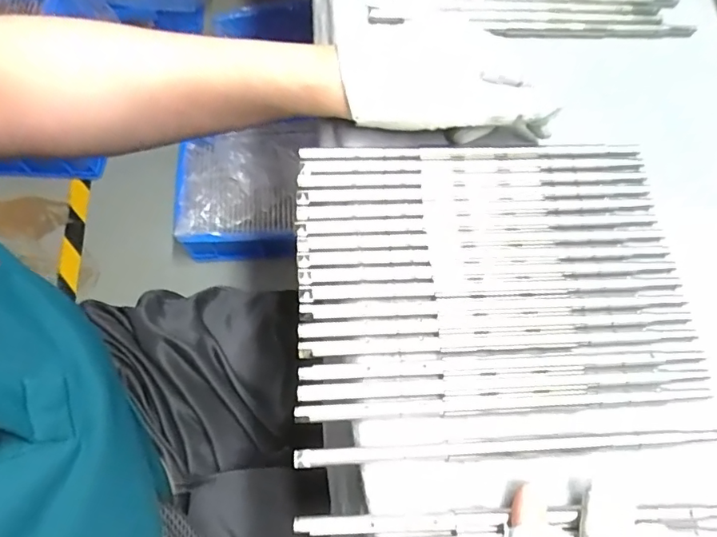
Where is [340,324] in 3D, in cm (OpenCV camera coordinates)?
(-1.0, 2.9, 27.4)

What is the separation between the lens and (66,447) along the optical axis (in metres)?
0.197

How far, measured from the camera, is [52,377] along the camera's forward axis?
0.209m

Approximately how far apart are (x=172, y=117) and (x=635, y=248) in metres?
0.280

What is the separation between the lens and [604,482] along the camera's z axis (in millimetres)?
246

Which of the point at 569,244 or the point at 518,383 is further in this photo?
the point at 569,244

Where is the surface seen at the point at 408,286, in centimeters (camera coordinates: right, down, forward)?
(2.7, 1.0, 28.6)

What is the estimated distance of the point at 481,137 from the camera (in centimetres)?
32.1

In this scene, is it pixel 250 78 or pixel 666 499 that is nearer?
pixel 666 499

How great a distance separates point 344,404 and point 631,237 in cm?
19.4

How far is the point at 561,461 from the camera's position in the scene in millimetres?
251

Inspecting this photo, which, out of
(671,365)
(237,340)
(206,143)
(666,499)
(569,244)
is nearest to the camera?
(666,499)

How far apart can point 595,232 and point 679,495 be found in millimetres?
142

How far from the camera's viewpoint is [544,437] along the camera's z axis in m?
0.256

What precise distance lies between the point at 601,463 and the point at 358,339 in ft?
0.436

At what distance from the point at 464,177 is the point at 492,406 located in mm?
136

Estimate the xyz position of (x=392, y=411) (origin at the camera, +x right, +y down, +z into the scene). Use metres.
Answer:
(0.017, 0.071, 0.259)

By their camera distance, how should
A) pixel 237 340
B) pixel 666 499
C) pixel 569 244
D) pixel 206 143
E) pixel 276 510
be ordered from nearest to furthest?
1. pixel 666 499
2. pixel 569 244
3. pixel 276 510
4. pixel 237 340
5. pixel 206 143

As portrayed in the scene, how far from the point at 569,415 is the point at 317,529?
0.443ft

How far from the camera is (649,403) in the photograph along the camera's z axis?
266mm

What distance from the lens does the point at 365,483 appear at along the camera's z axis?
0.813 ft

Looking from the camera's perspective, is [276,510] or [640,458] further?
[276,510]

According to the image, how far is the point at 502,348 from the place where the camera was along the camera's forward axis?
27.3cm
